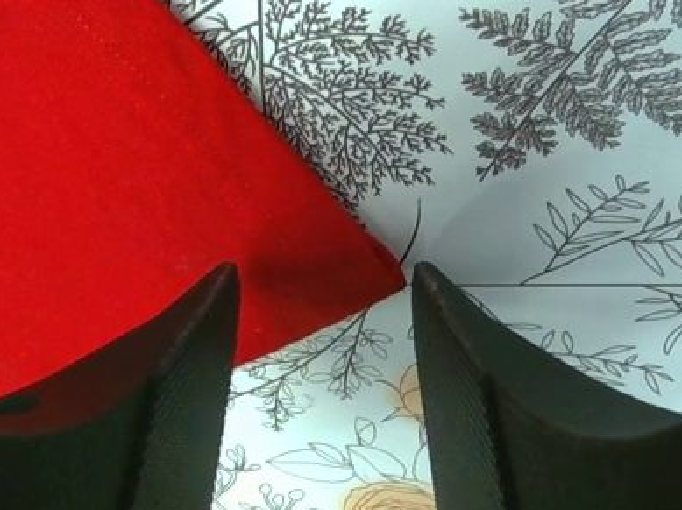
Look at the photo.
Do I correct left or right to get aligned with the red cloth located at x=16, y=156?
Left
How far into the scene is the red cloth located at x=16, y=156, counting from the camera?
161 mm
